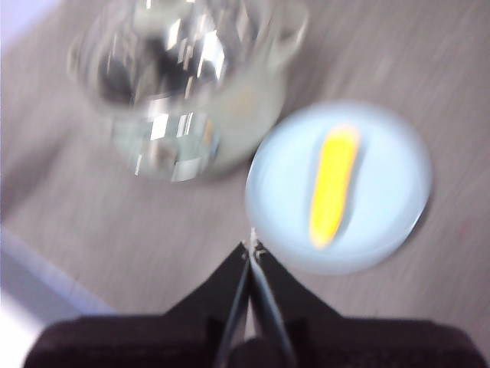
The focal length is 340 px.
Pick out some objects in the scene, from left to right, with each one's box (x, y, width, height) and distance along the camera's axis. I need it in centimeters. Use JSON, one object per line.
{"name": "shiny metal pot", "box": [68, 0, 240, 181], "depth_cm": 39.1}
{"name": "light blue plate", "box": [246, 102, 186, 172], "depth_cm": 40.3}
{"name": "yellow toy corn", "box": [309, 125, 51, 124], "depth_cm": 40.1}

